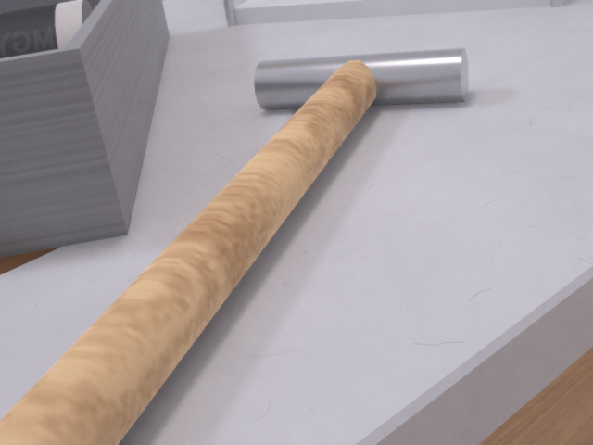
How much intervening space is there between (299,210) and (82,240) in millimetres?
87

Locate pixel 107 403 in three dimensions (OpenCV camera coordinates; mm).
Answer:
(-44, 42, 187)

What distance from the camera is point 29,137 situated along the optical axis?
0.981 feet

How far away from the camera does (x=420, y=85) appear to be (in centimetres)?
40.2

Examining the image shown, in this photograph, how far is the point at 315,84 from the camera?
0.420 m

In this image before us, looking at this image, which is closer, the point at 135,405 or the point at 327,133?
the point at 135,405

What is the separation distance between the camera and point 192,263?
0.236 metres

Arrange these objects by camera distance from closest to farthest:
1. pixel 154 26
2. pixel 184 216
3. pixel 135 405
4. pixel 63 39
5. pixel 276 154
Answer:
pixel 135 405 → pixel 276 154 → pixel 184 216 → pixel 63 39 → pixel 154 26

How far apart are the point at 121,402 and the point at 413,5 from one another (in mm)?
491

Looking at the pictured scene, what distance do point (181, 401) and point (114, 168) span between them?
0.129 metres

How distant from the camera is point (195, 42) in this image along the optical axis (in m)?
0.646

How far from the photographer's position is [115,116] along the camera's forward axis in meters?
0.339

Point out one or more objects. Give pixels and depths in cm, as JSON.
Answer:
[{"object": "hammer", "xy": [220, 243], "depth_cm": 24.9}]

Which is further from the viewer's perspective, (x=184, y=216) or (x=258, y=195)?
(x=184, y=216)

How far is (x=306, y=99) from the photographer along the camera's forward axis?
42.6 centimetres

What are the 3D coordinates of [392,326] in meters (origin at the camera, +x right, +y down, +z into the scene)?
(0.028, 0.030, 0.233)

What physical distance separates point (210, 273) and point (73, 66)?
104 millimetres

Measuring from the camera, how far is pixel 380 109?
0.418 metres
